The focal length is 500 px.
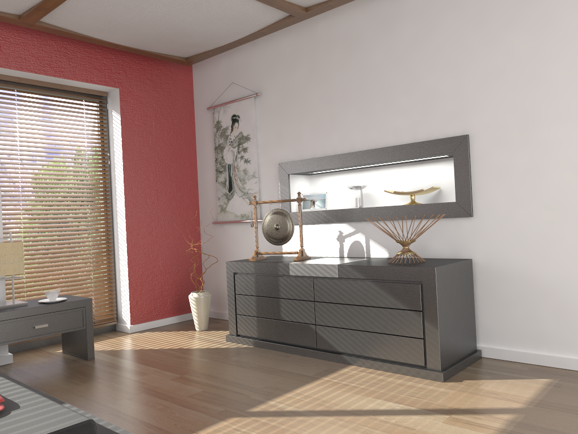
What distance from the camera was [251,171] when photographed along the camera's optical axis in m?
4.38

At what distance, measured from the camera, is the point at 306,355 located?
10.7 ft

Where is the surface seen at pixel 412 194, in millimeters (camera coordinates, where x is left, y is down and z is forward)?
(-842, -156, 3415)

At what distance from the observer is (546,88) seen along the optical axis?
110 inches

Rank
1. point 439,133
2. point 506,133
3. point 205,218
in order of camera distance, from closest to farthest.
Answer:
point 506,133
point 439,133
point 205,218

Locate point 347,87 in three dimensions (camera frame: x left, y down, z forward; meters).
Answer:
(-0.44, -0.95, 3.69)

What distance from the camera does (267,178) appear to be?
4.27 meters

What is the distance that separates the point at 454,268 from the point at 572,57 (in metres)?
1.30

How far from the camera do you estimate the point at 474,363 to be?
2.95 m

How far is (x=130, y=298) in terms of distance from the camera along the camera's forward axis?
4305 mm

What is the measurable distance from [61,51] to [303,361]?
3.01m

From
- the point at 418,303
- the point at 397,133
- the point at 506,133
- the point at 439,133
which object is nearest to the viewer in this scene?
the point at 418,303

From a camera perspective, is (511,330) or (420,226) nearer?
(511,330)

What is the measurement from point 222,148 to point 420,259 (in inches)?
87.4

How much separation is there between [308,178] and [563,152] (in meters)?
2.03

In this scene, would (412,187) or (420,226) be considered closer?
(420,226)

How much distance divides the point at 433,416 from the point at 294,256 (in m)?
2.04

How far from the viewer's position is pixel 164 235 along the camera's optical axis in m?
4.59

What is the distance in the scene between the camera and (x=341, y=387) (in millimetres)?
2651

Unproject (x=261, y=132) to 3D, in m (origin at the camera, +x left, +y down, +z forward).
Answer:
(0.24, -0.72, 4.30)

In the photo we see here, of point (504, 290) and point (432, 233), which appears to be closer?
point (504, 290)

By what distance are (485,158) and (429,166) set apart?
0.55 meters

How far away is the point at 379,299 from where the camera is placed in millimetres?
2914
